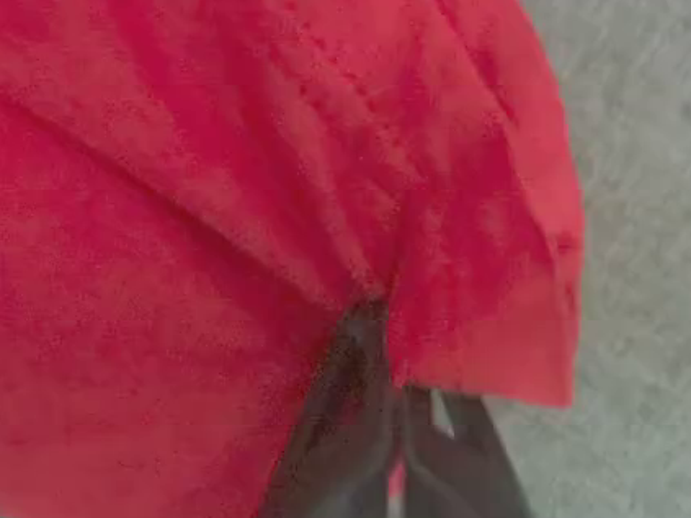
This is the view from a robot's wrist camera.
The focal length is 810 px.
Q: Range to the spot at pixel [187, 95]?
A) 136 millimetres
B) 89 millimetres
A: B) 89 millimetres
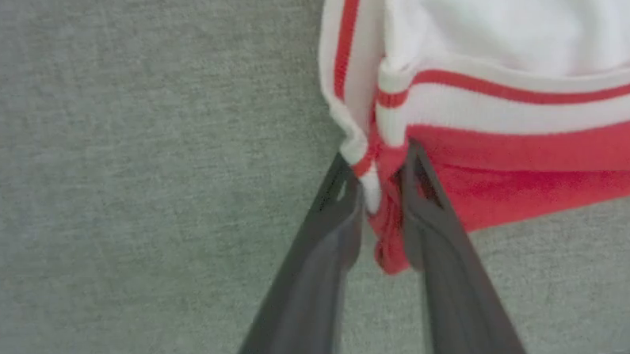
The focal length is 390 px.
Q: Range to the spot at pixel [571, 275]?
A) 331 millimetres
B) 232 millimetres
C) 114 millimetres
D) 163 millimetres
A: C) 114 millimetres
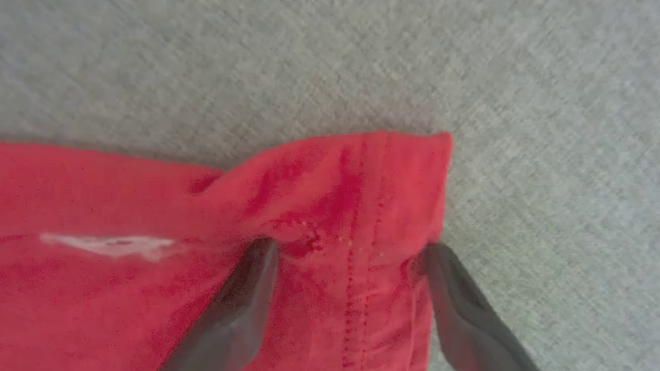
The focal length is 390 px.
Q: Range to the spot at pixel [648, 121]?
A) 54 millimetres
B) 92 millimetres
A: B) 92 millimetres
